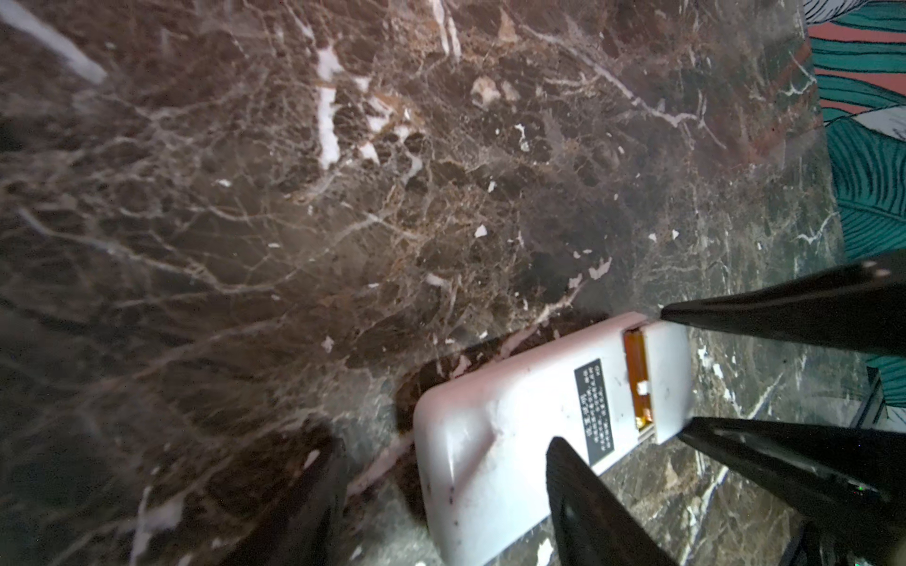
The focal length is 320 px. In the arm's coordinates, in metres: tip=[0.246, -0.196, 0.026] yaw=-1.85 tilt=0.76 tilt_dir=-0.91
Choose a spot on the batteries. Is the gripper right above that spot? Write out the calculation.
Batteries: at (637, 367)
Where the gripper would land: (433, 451)
Error right in the image ~ 0.099 m
Error up in the image ~ 0.017 m
Image right, in the arm's axes = (cos(yaw), sin(yaw)) = (cos(-1.85), sin(-1.85)) = (-0.276, -0.961)
Image up, in the arm's axes = (-sin(yaw), cos(yaw)) = (0.961, -0.276)
Move = error right * image right + error up * image up = 0.099 * (-0.276, -0.961) + 0.017 * (0.961, -0.276) = (-0.011, -0.100) m
Target = tip + move = (0.246, -0.196) + (-0.011, -0.100) = (0.235, -0.296) m
Length of the move = sqrt((-0.011)**2 + (-0.100)**2) = 0.101 m
Lined up (within 0.02 m)? 0.101 >= 0.02, so no
